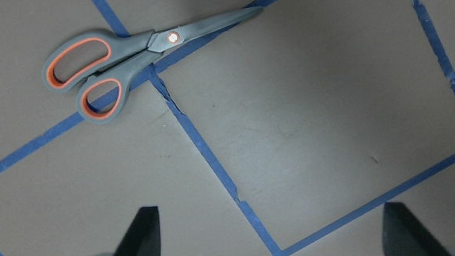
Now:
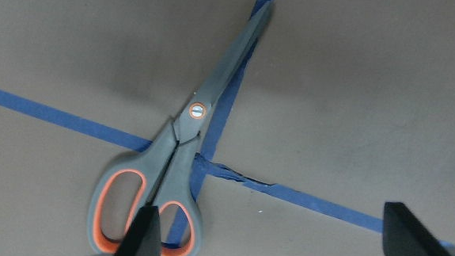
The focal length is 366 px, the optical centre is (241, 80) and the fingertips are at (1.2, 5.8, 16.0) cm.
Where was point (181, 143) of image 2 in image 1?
[148, 50]
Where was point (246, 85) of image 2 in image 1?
[212, 45]
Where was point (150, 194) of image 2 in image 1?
[105, 67]
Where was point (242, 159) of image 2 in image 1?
[177, 87]
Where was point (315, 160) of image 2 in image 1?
[219, 117]
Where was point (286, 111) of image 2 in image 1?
[224, 76]
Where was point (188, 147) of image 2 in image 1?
[151, 55]
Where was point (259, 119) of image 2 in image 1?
[205, 69]
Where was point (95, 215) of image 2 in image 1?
[57, 57]
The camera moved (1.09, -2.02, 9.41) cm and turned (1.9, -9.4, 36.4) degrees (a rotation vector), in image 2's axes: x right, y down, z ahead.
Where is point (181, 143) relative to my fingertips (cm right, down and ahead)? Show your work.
Match in image 1: (148, 50)
Lens distortion: small
Corrected for the turn = (148, 50) rotated by (-1.9, 9.4, -36.4) degrees = (210, 103)
Parallax in y = 103 - 143 = -40 px
Pixels from centre = 103 - 80 = 23 px
Depth = (focal length × move down - pixels from centre × move ahead) / parallax = (366 × (-2.02) - 23 × 9.41) / (-40) = (-739.32 - 216.43) / (-40) = -955.75 / (-40) = 23.9 cm
Right of the camera = (x - centre x) × depth / focal length = (181 - 241) × 23.9 / 366 = -3.9 cm
Down from the camera = (y - centre y) × depth / focal length = (143 - 80) × 23.9 / 366 = 4.1 cm
Offset = (right, down, depth) - fingertips = (-3.9, 4.1, 23.9) - (1.2, 5.8, 16.0) = (-5.1, -1.7, 7.9) cm
Between the fingers? no
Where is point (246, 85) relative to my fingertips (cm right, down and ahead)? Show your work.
Match in image 1: (212, 45)
Lens distortion: small
Corrected for the turn = (212, 45) rotated by (-1.9, 9.4, -36.4) degrees = (257, 62)
Parallax in y = 62 - 85 = -23 px
Pixels from centre = 62 - 80 = -18 px
Depth = (focal length × move down - pixels from centre × move ahead) / parallax = (366 × (-2.02) - (-18) × 9.41) / (-23) = (-739.32 - (-169.38)) / (-23) = -569.94 / (-23) = 24.8 cm
Right of the camera = (x - centre x) × depth / focal length = (246 - 241) × 24.8 / 366 = 0.3 cm
Down from the camera = (y - centre y) × depth / focal length = (85 - 80) × 24.8 / 366 = 0.3 cm
Offset = (right, down, depth) - fingertips = (0.3, 0.3, 24.8) - (1.2, 5.8, 16.0) = (-0.9, -5.5, 8.8) cm
Between the fingers? no
